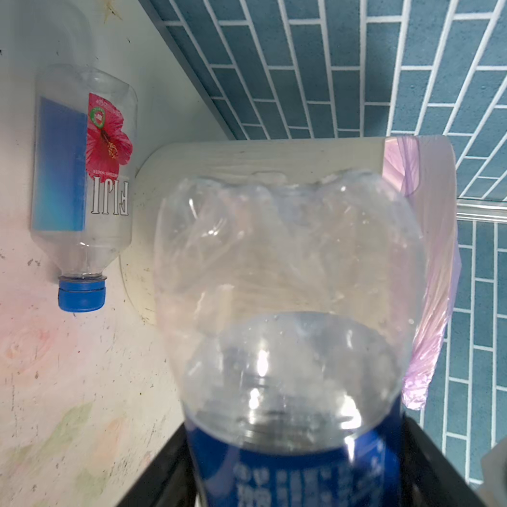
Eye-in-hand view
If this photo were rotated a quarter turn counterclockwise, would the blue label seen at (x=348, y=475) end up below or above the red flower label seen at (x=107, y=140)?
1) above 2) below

1

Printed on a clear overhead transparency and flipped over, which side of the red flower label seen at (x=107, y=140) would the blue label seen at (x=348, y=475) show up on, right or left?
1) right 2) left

2

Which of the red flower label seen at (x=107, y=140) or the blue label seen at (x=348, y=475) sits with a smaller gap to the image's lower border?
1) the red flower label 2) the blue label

2

